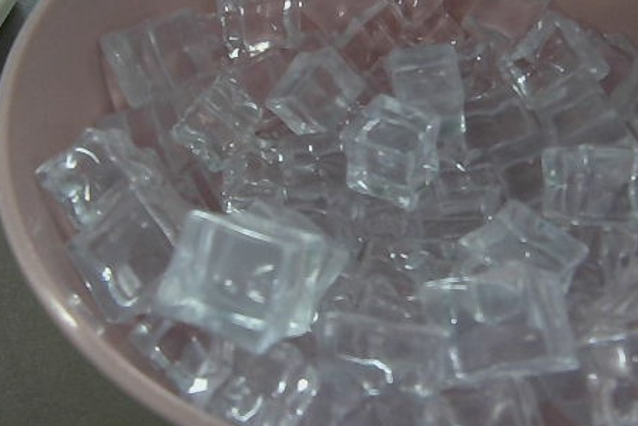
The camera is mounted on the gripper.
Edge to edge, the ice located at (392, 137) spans 2.9 cm.
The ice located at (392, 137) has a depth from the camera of 19.2 cm.
